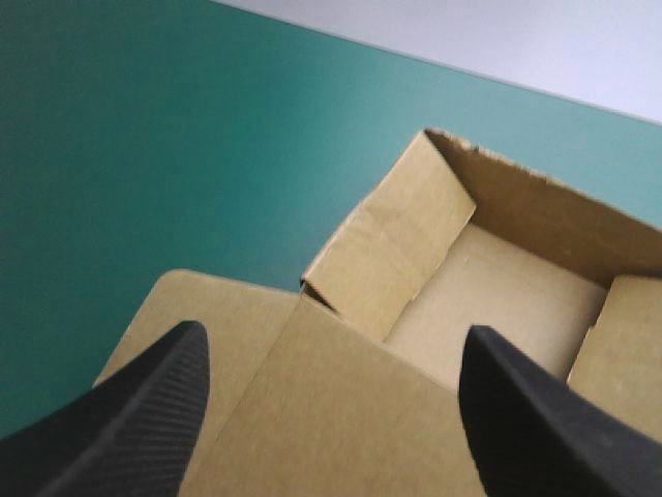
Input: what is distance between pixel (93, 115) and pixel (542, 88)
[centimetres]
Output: Looks like 53.3 centimetres.
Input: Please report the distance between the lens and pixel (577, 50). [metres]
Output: 0.648 metres from the camera.
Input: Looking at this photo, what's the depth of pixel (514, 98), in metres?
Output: About 0.616 metres.
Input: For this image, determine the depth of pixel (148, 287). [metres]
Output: That's 0.495 metres.
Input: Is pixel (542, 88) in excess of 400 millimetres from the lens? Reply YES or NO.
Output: YES
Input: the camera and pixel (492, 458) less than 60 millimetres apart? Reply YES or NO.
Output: NO
